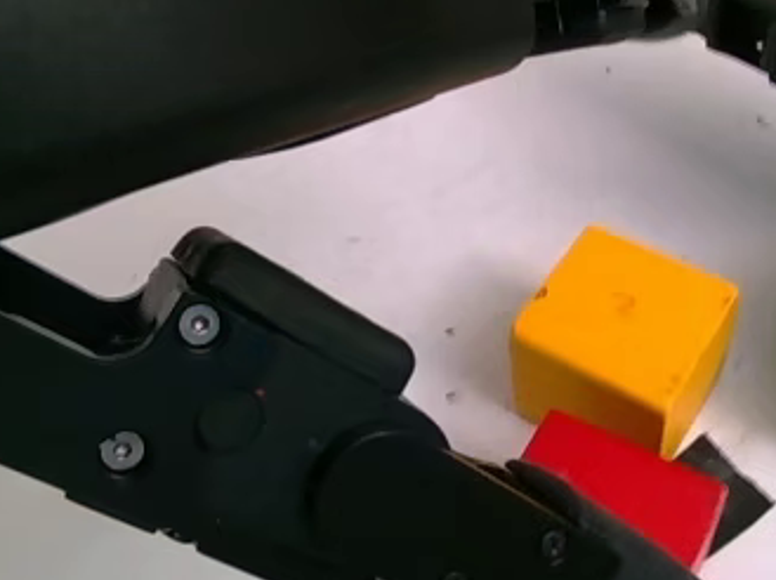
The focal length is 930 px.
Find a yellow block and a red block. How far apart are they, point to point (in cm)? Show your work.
Yellow block: pixel (621, 343), depth ≈ 22.8 cm
Red block: pixel (673, 503), depth ≈ 22.2 cm
Offset across the image ≈ 4.0 cm
Depth offset = 22.8 − 22.2 = 0.6 cm
Distance = √(offset across the image² + depth offset²) = √(4.0² + 0.6²) = 4.0 cm
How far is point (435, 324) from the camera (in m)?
0.295
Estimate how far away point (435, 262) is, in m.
0.305
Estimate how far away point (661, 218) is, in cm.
30.8
